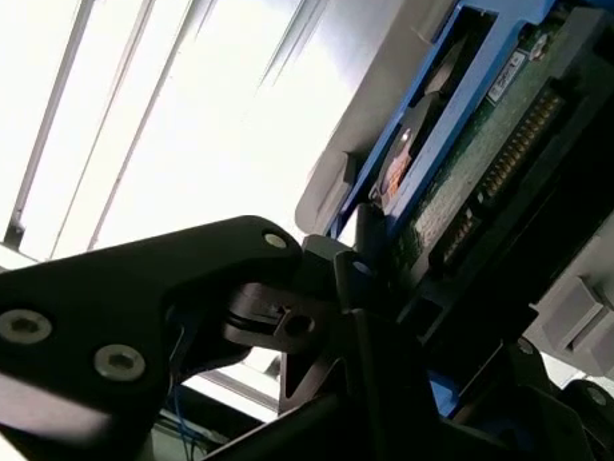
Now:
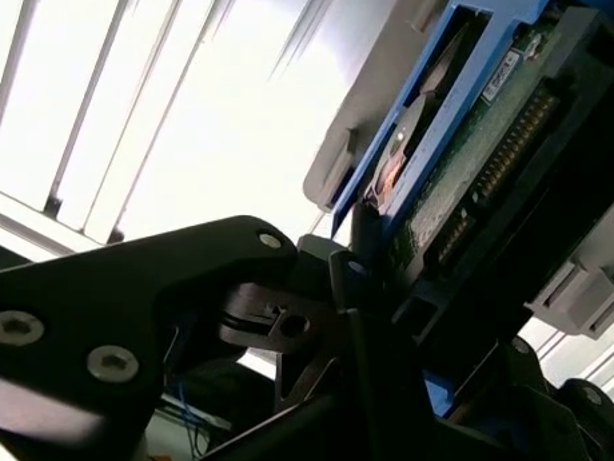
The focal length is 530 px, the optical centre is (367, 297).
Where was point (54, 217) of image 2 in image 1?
[15, 248]
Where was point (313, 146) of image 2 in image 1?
[308, 167]
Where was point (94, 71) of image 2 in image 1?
[55, 83]
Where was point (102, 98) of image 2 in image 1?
[66, 113]
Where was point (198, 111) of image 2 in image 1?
[176, 128]
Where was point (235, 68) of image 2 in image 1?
[218, 79]
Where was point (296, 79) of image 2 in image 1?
[289, 91]
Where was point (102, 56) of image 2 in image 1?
[64, 66]
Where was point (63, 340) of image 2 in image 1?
on the gripper
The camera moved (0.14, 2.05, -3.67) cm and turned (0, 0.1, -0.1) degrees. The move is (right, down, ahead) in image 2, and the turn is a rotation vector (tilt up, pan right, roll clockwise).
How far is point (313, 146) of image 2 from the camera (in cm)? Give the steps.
In image 1: (308, 167)
Lens distortion: small
Without the rotation = (308, 167) rotated by (0, -0.1, 0.1) degrees = (307, 167)
Shift in y = 167 - 146 = 21 px
Pixels from centre = 167 - 297 = -130 px
Depth = (focal length * move down - pixels from centre * move ahead) / shift = (530 * 2.05 - (-130) * (-3.67)) / 21 = (1086.5 - 477.1) / 21 = 609.4 / 21 = 29.0 cm
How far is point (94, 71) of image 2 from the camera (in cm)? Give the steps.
In image 1: (55, 83)
Lens distortion: small
Without the rotation = (55, 83) rotated by (0, -0.1, 0.1) degrees = (54, 82)
Shift in x = 54 - 94 = -40 px
Pixels from centre = 54 - 367 = -313 px
Depth = (focal length * move right - pixels from centre * move ahead) / shift = (530 * 0.14 - (-313) * (-3.67)) / (-40) = (74.2 - 1148.71) / (-40) = -1074.51 / (-40) = 26.9 cm
